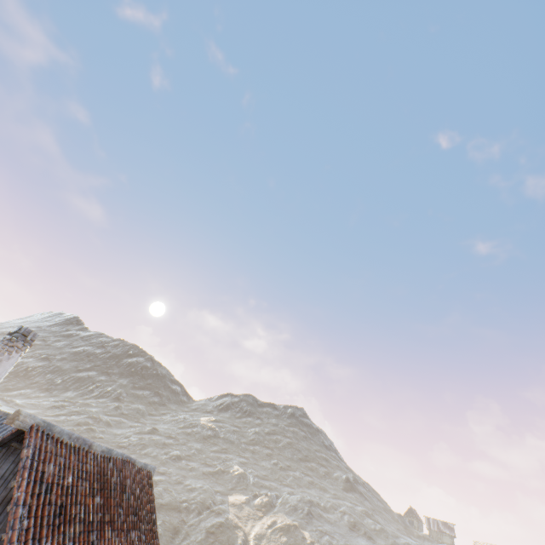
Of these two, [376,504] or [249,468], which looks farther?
[376,504]

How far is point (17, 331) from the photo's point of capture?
27.7ft

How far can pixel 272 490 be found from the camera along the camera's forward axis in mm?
55188

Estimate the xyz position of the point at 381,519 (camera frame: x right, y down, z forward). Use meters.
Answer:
(26.05, 58.89, 64.88)

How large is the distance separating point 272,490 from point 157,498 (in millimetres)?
26744

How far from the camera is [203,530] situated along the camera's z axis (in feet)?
118

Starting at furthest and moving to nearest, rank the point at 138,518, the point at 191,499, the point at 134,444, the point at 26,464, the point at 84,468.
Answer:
1. the point at 134,444
2. the point at 191,499
3. the point at 138,518
4. the point at 84,468
5. the point at 26,464

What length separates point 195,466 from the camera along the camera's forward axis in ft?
181

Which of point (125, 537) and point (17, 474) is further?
point (125, 537)

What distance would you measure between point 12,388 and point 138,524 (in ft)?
308

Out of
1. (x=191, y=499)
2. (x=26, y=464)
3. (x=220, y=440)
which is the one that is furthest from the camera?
(x=220, y=440)

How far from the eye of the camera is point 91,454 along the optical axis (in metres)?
8.33

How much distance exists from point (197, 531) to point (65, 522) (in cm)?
4022

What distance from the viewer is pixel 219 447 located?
228 feet

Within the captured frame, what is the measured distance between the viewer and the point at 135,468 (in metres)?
10.7

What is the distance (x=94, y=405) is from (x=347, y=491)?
232ft

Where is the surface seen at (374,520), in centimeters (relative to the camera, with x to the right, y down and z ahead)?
(2181, 5320, 5841)

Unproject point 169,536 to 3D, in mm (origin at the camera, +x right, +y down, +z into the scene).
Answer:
(-12474, 32038, 33125)

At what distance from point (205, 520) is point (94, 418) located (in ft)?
129

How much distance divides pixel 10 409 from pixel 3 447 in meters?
71.7

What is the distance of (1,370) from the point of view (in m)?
7.80

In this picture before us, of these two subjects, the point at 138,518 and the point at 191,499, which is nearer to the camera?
the point at 138,518

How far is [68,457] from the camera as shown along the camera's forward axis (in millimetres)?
7363
